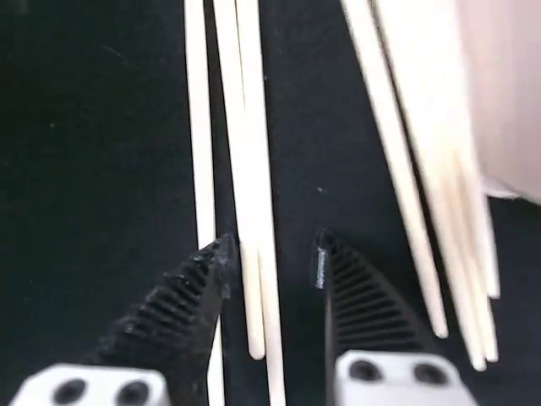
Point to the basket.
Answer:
[507, 94]

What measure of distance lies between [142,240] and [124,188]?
0.02m

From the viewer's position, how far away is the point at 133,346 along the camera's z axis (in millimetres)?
86

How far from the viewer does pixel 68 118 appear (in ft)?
0.38

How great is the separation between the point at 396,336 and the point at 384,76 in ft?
0.24

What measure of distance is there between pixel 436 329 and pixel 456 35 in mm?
99

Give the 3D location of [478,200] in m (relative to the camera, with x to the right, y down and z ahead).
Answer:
(0.069, 0.001, 0.126)

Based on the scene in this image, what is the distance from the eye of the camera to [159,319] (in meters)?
0.09

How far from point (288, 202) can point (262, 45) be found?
4.9 cm

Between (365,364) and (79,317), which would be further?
(79,317)

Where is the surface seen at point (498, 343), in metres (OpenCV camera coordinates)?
(0.088, 0.055, 0.145)

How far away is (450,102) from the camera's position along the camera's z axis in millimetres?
117

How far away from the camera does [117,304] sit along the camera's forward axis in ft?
0.44

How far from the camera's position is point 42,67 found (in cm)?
11.1

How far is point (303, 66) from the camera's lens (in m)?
0.12

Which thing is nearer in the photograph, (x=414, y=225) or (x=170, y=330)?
(x=170, y=330)

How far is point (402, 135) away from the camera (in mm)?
121
